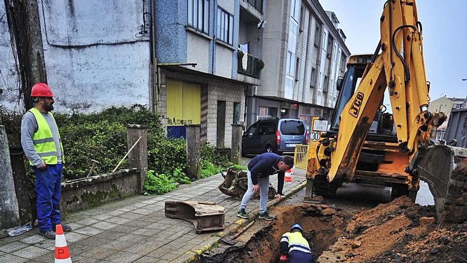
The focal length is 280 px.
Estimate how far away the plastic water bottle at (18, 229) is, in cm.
393.9
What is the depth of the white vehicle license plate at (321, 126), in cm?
649.8
